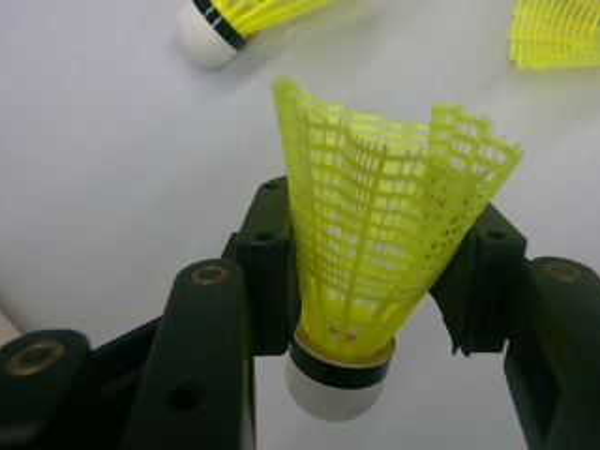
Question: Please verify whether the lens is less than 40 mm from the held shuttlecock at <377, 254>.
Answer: no

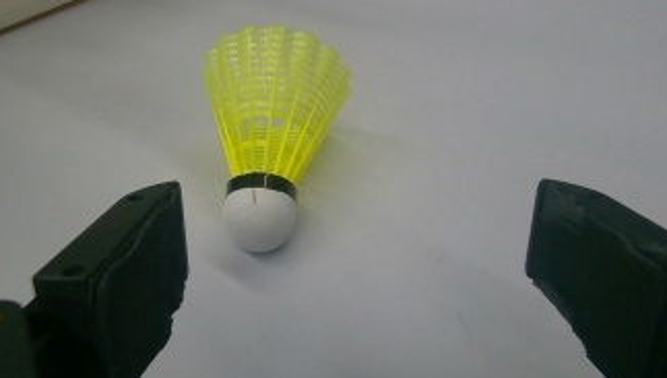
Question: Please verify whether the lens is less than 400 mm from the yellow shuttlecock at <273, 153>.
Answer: yes

